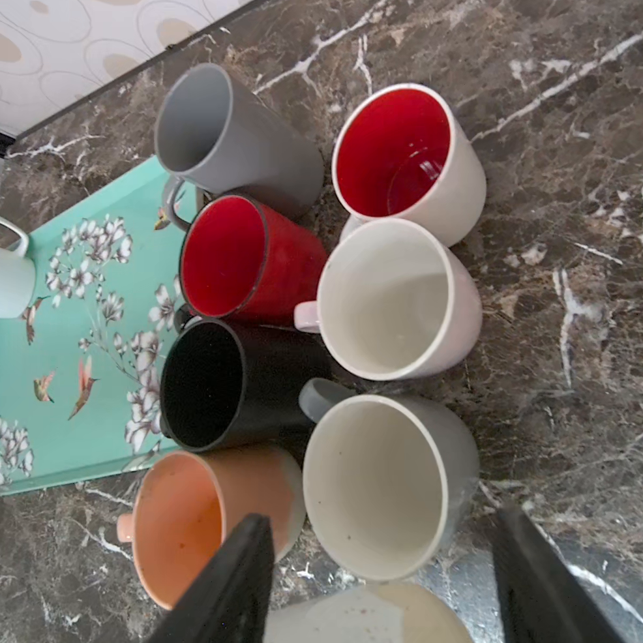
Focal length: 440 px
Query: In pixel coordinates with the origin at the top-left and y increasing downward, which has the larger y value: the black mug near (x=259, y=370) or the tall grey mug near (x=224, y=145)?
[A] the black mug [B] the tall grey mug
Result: A
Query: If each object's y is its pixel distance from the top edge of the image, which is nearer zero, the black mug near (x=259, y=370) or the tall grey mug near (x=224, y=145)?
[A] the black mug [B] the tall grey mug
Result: B
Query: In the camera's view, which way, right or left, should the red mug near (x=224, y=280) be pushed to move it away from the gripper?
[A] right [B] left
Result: B
